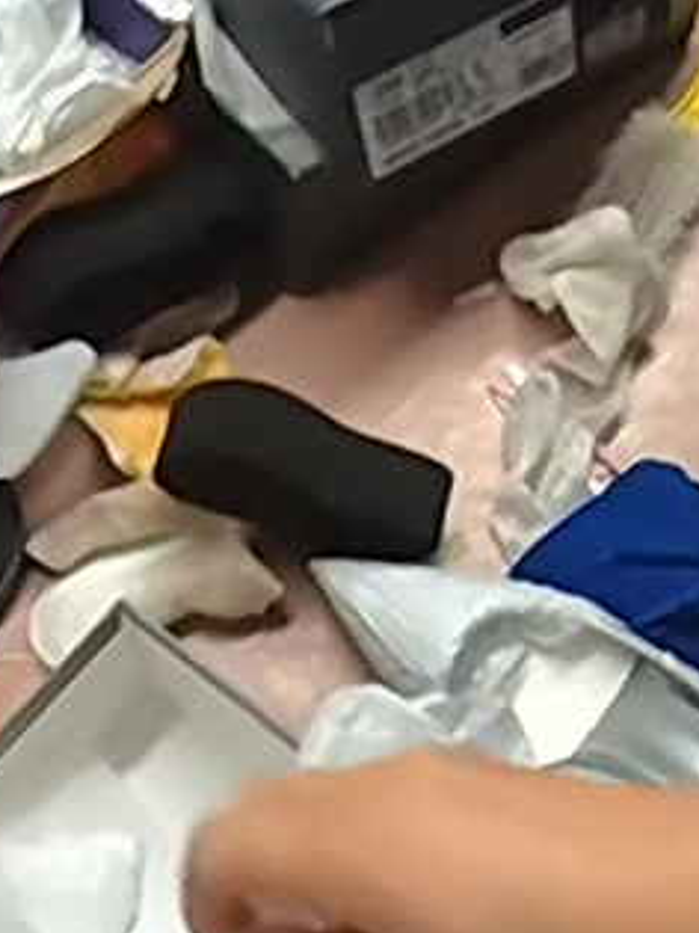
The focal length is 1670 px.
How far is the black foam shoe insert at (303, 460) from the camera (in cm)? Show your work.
Edge pixels: (167, 421), (440, 548)
True size ≈ 12.6 cm
Size in pixels = sqrt((440 - 167)^2 + (548 - 421)^2) = 301 px
Distance = focal length * true size / size in pixels = 1670 * 12.6 / 301 = 69.9 cm
